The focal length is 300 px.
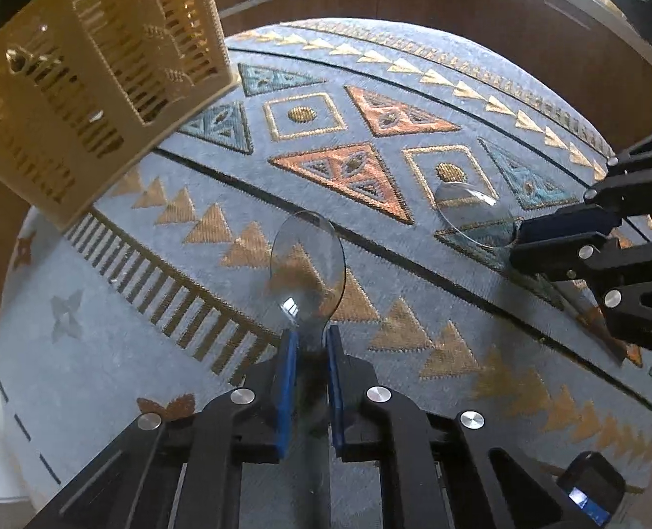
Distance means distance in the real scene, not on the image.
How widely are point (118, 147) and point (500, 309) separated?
0.249m

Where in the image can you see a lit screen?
(590, 509)

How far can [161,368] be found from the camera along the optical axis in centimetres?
12.6

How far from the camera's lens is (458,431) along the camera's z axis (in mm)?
64

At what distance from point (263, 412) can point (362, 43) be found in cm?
28.7

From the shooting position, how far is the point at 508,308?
0.131 meters

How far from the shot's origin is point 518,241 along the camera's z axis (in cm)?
14.2

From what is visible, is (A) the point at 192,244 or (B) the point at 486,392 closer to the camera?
(B) the point at 486,392

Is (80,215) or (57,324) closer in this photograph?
(57,324)

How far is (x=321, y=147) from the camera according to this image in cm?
17.0

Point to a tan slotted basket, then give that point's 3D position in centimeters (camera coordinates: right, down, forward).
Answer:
(82, 86), at (-13.7, -10.3, 10.6)

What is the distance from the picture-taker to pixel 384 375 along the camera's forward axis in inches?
4.85

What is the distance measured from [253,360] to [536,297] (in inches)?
5.80

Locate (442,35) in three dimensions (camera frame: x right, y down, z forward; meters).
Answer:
(0.126, -0.241, 0.232)

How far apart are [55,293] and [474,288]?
0.255 metres

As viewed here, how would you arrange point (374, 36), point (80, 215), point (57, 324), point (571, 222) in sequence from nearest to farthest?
point (571, 222)
point (57, 324)
point (80, 215)
point (374, 36)

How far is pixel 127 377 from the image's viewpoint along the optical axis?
0.124m

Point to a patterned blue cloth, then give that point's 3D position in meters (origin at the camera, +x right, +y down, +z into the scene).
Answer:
[116, 356], at (-0.112, 0.050, 0.128)

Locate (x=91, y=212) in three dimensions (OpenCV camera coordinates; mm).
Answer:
(-163, -37, 163)

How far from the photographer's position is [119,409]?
0.384ft
